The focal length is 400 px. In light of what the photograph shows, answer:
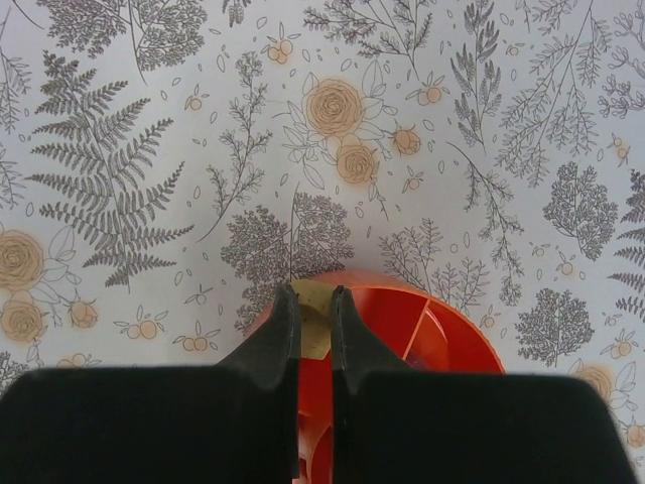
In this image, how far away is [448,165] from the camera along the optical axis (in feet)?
0.926

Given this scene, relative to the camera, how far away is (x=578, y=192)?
29.3cm

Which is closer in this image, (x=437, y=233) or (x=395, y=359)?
(x=395, y=359)

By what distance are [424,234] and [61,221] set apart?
24.8 cm

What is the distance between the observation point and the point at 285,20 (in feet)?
0.870

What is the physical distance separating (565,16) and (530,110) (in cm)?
7.2

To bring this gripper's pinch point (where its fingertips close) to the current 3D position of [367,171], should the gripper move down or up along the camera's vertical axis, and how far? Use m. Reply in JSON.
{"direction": "up", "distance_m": 0.071}

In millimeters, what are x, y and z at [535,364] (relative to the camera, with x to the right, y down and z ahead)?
(162, 90, 299)

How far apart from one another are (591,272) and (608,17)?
18.7 cm

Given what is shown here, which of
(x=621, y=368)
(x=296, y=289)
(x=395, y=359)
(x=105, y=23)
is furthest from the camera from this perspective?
(x=621, y=368)

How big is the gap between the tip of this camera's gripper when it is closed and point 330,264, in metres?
0.130

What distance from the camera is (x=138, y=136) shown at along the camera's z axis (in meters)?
0.262

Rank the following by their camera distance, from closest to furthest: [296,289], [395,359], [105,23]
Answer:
[395,359] < [296,289] < [105,23]

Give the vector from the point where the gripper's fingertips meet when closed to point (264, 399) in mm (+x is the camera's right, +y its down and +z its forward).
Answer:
(-5, -1, -104)

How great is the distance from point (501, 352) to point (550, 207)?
11.4 cm

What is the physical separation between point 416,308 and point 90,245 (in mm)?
216

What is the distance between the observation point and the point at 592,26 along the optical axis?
0.936ft

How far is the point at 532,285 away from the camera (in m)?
0.294

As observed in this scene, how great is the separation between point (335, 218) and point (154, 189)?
12.4 centimetres

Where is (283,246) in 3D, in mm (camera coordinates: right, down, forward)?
(-27, 0, 275)

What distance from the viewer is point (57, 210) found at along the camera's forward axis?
260mm

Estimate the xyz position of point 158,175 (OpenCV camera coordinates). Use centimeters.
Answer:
(-11.0, -4.7, 26.4)

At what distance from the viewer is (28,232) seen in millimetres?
259

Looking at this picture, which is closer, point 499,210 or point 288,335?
point 288,335

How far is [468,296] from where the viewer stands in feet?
0.952

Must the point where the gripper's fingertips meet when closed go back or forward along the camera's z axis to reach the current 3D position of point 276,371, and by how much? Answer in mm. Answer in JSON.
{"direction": "back", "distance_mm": 75}

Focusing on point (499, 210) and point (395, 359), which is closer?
point (395, 359)
